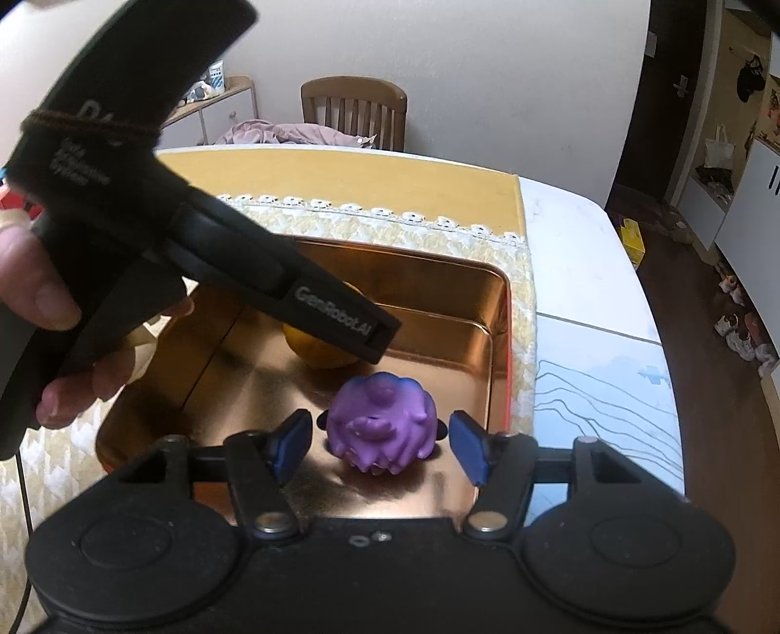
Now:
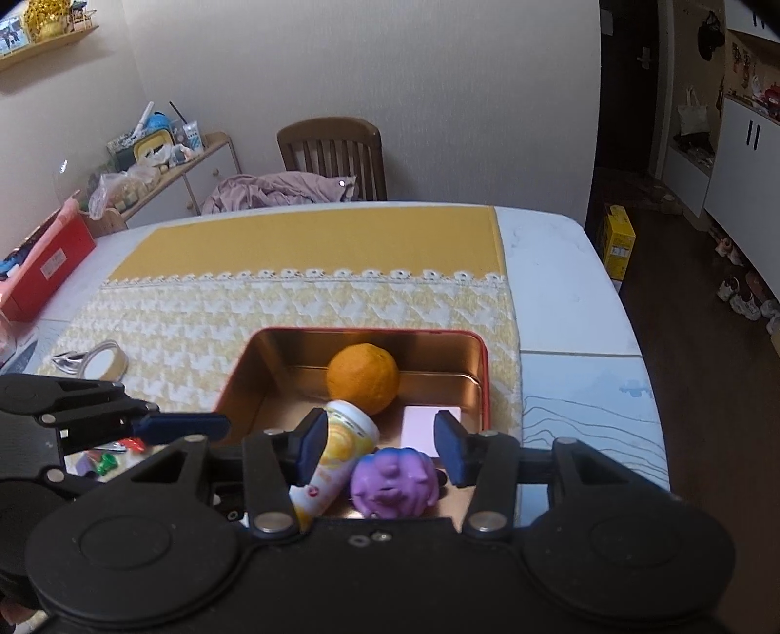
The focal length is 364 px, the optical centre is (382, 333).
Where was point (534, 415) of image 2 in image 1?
[548, 382]
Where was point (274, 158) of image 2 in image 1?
[294, 109]
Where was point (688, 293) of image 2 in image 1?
[686, 321]
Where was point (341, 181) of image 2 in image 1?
[359, 139]
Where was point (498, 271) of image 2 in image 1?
[518, 232]
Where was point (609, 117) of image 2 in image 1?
[636, 137]
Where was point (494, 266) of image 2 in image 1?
[514, 227]
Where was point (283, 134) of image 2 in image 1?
[308, 87]
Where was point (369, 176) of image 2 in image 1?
[388, 140]
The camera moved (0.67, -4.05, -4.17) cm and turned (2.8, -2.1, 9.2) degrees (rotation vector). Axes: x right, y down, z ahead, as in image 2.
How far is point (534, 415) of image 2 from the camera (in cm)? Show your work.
Same point in image 1: (548, 382)
Lens distortion: too large to triangulate
Estimated depth ≈ 27.1 cm
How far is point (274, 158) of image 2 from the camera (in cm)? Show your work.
Same point in image 1: (294, 109)
Lens distortion: too large to triangulate
Estimated depth ≈ 119.7 cm
